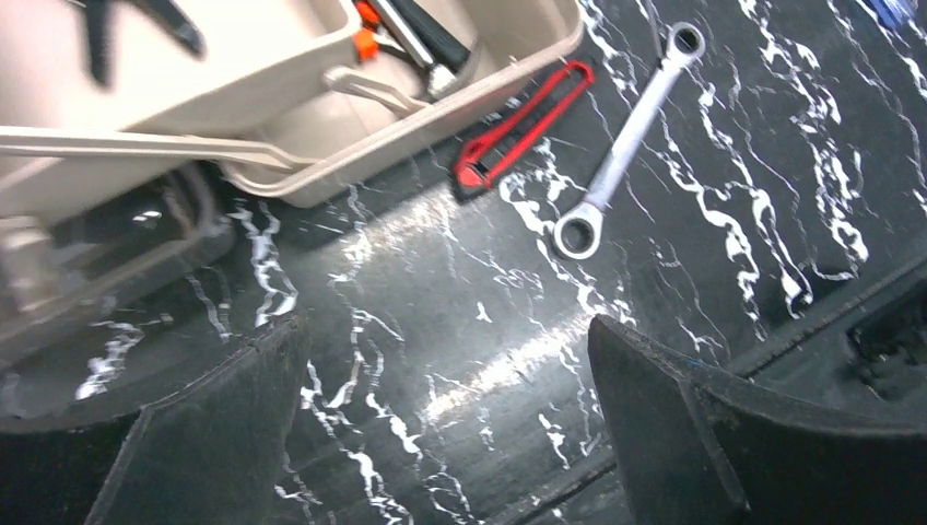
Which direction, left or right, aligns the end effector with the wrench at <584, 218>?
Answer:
Right.
